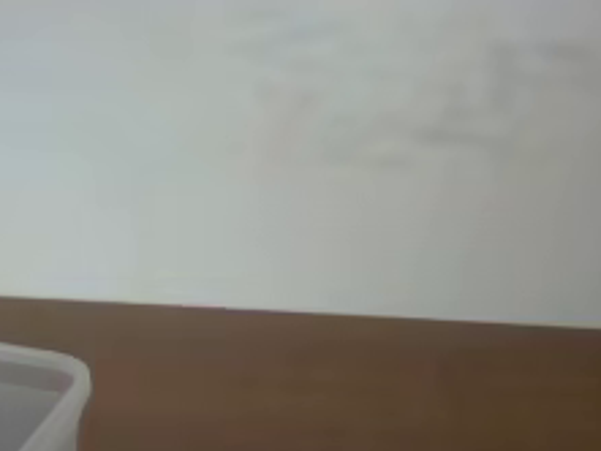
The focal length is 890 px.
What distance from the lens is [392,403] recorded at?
52.4 centimetres

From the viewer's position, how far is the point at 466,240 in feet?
2.039

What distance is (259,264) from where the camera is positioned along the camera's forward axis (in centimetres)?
62.6

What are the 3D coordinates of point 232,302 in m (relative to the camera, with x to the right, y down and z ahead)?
(-0.050, 0.057, 0.636)

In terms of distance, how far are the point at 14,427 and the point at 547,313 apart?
1.381 feet

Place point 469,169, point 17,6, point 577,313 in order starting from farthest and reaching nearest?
point 577,313, point 469,169, point 17,6

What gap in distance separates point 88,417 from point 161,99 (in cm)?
21.7

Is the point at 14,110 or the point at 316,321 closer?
the point at 14,110

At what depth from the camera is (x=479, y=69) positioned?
1.903 feet

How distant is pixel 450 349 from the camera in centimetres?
59.8

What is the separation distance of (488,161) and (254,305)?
18.8 cm

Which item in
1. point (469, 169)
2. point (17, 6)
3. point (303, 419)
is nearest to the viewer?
point (303, 419)

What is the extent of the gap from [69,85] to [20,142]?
0.053 m

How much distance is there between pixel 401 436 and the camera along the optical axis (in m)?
0.491

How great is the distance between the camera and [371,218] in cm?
61.6

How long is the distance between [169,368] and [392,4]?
0.862 feet

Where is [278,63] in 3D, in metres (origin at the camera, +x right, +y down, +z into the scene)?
(-0.016, -0.101, 0.577)

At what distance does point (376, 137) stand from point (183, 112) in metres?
0.128

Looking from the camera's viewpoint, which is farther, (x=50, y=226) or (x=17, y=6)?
(x=50, y=226)

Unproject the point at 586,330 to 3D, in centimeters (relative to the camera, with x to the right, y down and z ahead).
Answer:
(20.1, 7.6, 64.3)

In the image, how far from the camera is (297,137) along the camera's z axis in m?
0.594

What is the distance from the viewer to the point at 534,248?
0.624m

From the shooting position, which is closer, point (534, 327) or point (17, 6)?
point (17, 6)
